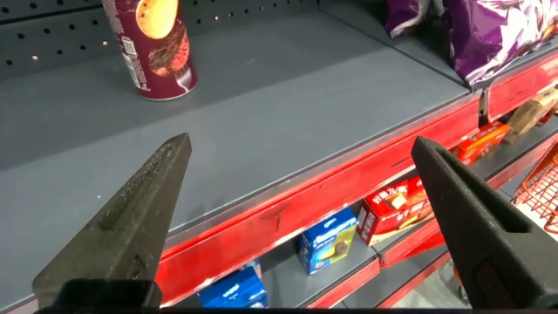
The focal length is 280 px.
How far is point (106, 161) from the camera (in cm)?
22.1
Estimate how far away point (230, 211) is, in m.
0.19
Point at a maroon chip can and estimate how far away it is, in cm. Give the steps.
Location: (148, 26)
Edge pixels: (122, 53), (187, 36)
Span in pixels = sqrt((187 - 122)^2 + (53 - 36)^2) = 67 px
Real span ≈ 5.8 cm
Depth = focal length * real span / span in pixels = 280 * 5.8 / 67 = 24.2 cm
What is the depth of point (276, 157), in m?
0.24
